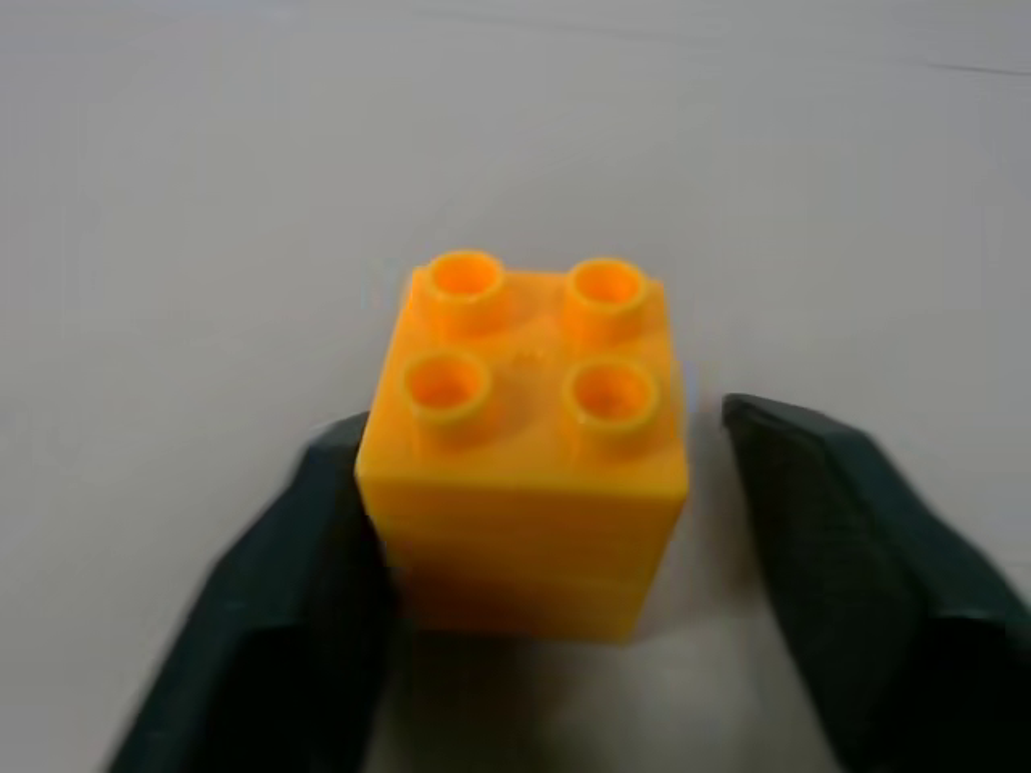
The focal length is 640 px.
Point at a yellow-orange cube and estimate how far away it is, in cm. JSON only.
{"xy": [521, 471], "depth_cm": 6.1}
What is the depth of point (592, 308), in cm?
7.1
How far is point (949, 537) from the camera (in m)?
0.062
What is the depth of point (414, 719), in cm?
7.6
